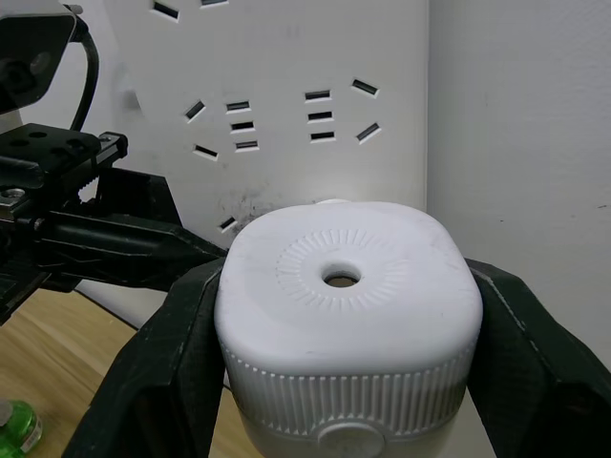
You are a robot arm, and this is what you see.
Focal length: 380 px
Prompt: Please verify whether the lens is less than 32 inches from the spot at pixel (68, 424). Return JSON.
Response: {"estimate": true}

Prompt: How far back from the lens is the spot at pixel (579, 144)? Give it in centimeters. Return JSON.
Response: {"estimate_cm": 12.2}

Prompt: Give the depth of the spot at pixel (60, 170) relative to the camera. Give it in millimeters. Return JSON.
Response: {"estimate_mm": 127}

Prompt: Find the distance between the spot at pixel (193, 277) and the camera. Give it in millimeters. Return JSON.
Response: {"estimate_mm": 83}

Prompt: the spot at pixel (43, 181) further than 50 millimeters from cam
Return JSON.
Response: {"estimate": true}

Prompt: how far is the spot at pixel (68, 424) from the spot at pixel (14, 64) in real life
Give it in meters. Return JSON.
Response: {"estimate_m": 0.349}

